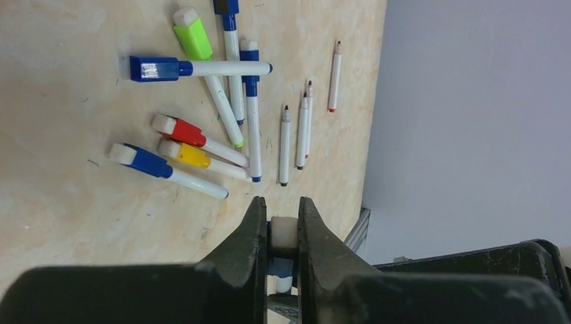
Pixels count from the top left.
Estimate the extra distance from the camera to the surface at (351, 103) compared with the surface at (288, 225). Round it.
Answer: 0.39 m
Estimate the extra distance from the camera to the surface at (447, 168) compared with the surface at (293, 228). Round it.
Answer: 0.55 m
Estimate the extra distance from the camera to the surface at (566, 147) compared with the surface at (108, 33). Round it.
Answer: 0.39 m
